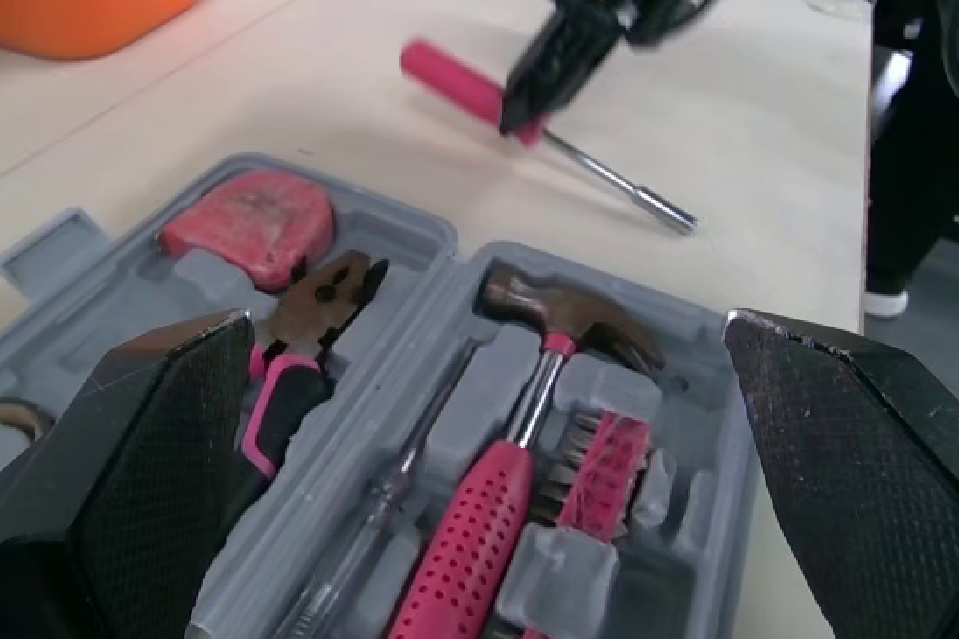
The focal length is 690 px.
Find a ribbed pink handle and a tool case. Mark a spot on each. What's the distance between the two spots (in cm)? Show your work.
Ribbed pink handle: pixel (433, 638), depth ~ 18.0 cm
Tool case: pixel (658, 611), depth ~ 19.6 cm
Difference in the image plane ~ 6.5 cm
Depth difference = 19.6 - 18.0 = 1.6 cm
Distance = sqrt(difference in the image plane**2 + depth difference**2) = sqrt(6.5**2 + 1.6**2) = 6.7 cm
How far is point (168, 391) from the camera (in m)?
0.070
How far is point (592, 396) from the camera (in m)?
0.240
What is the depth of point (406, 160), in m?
0.362
